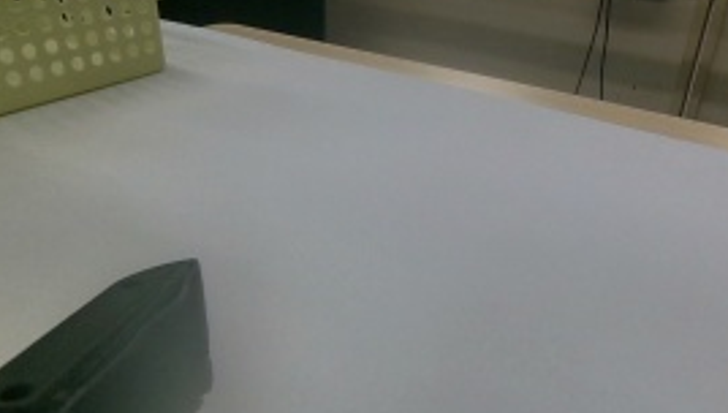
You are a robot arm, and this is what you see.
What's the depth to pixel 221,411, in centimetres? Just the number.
19.7
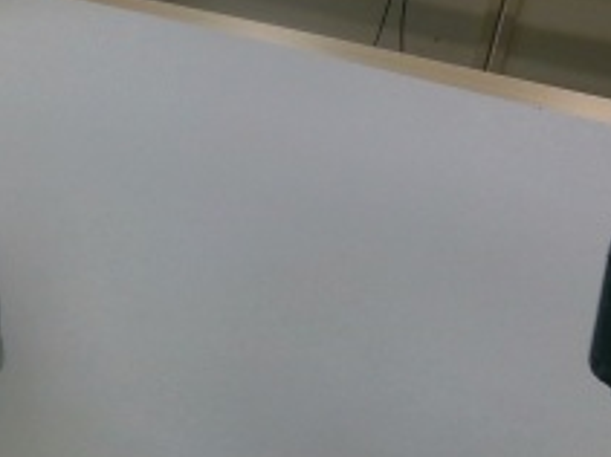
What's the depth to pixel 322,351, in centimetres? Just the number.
21.3
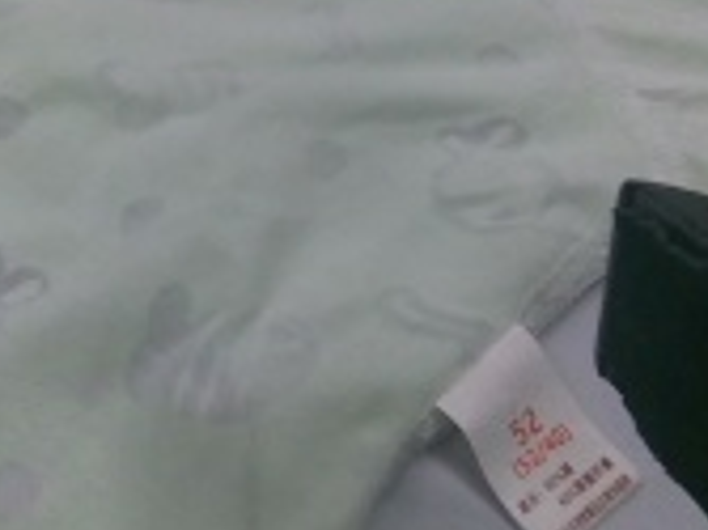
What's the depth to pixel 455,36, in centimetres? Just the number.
19.6
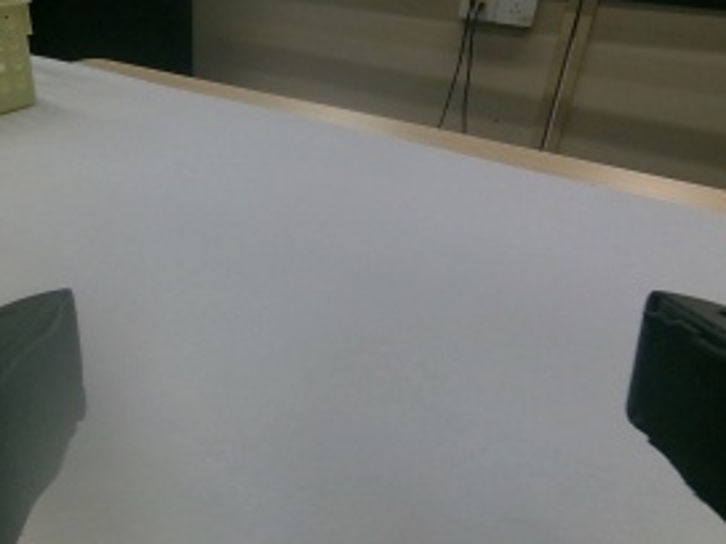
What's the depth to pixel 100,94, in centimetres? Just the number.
49.7
